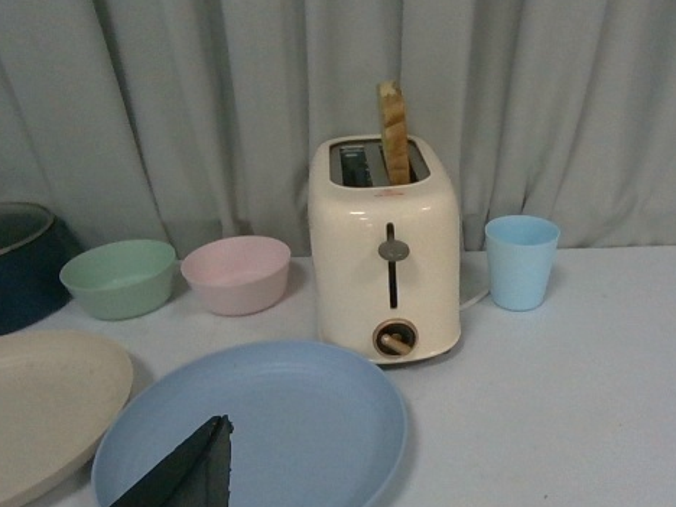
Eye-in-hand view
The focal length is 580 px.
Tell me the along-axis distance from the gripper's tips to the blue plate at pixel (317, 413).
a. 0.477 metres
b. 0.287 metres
b
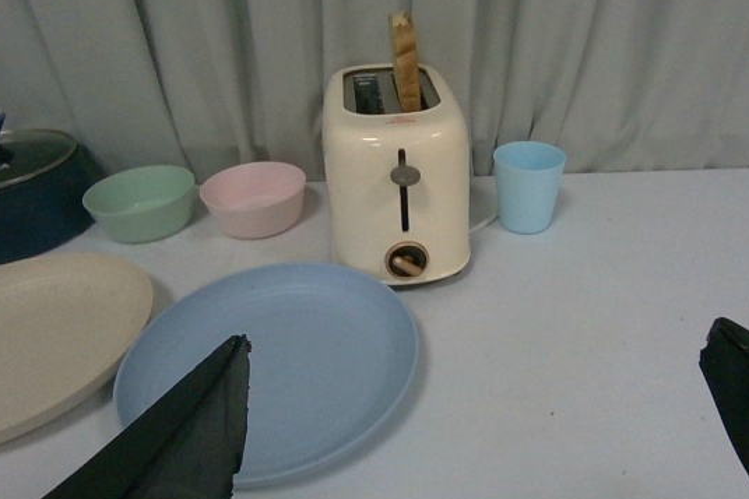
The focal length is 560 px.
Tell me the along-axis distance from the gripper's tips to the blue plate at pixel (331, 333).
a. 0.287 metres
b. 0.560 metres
a
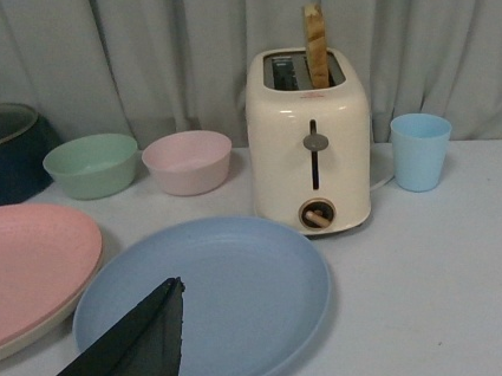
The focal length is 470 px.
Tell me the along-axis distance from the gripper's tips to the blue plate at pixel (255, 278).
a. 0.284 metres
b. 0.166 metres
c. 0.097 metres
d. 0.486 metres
a
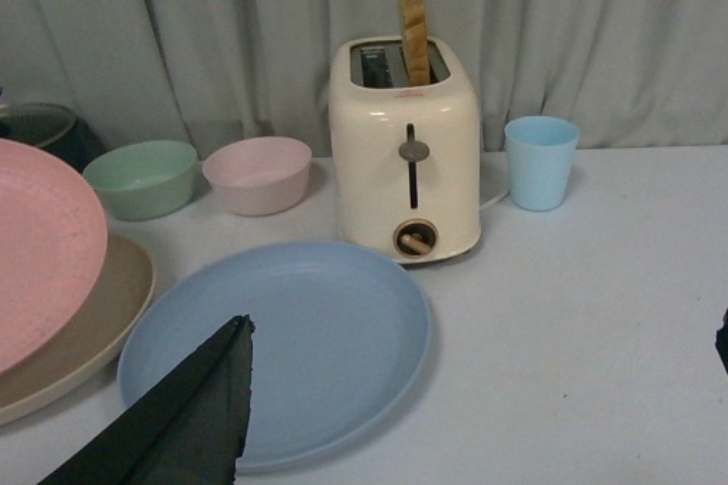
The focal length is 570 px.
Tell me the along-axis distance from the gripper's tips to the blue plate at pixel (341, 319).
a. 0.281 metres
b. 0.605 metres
a
